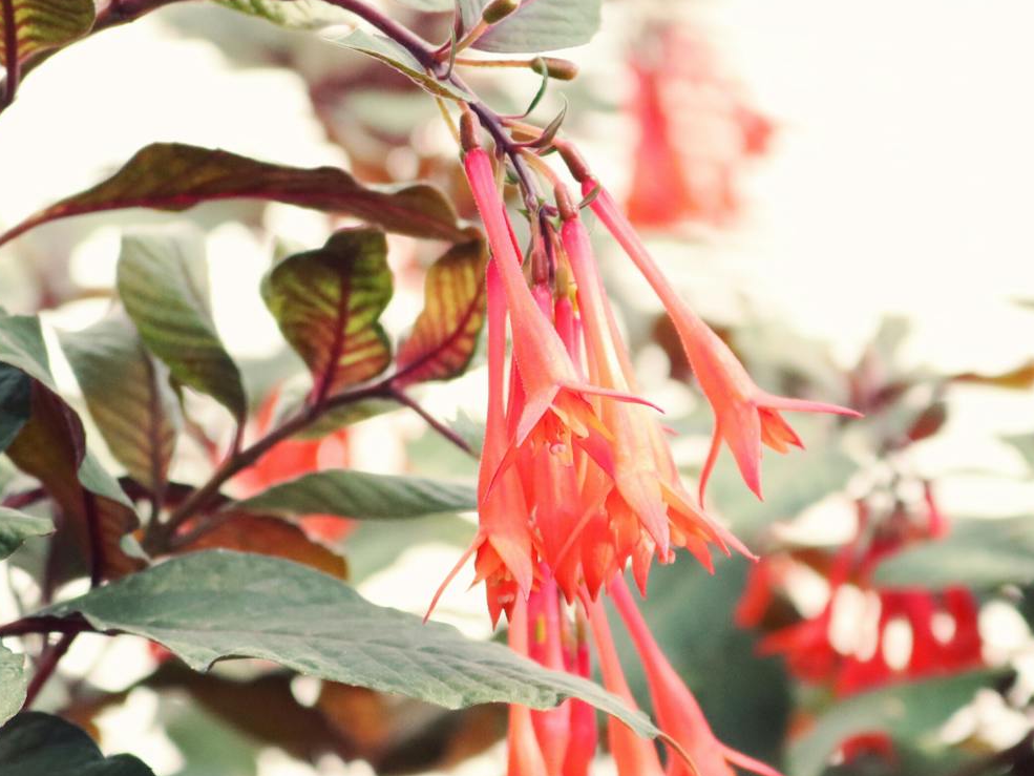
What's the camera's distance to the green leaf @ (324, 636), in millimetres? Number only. 253
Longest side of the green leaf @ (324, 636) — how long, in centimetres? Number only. 7.7
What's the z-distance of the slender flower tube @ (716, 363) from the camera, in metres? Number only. 0.278
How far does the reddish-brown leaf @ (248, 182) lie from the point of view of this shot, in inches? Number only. 11.7
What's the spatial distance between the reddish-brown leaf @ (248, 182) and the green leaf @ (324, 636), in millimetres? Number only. 76
